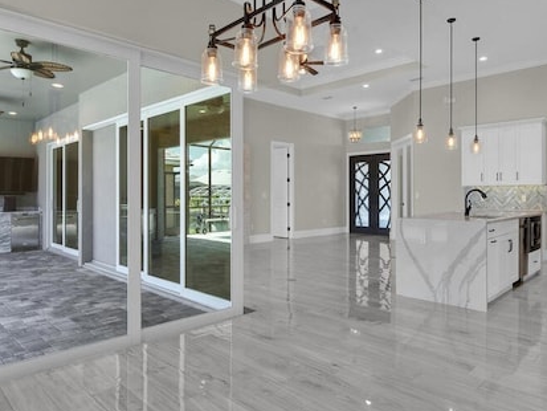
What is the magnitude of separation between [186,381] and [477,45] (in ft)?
20.9

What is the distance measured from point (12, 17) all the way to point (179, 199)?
2147 mm

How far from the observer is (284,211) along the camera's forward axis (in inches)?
425

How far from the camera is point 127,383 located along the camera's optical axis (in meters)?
2.71

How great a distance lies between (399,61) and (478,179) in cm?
265

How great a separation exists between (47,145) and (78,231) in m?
0.86

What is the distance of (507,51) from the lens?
6.60 meters

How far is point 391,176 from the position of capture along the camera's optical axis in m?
10.5

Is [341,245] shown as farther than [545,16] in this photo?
Yes

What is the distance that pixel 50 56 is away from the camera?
3.05 metres

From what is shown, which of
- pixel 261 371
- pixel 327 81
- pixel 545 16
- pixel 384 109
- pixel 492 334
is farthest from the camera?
pixel 384 109

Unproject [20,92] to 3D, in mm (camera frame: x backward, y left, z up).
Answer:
(-2890, 1727, 778)

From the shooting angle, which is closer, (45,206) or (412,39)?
(45,206)

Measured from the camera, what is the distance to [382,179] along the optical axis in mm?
11529

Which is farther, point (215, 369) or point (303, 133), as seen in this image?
point (303, 133)

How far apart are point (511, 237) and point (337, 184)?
717 centimetres

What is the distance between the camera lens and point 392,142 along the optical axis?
997 centimetres

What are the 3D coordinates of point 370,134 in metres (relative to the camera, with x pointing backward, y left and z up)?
(-11.74, -2.77, 2.03)

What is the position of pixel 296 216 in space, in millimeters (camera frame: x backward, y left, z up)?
(-10660, -590, -278)

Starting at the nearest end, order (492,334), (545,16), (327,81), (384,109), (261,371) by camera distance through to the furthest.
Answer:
1. (261,371)
2. (492,334)
3. (545,16)
4. (327,81)
5. (384,109)

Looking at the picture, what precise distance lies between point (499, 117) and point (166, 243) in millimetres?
6414

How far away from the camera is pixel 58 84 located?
3204 mm

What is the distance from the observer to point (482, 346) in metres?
3.24
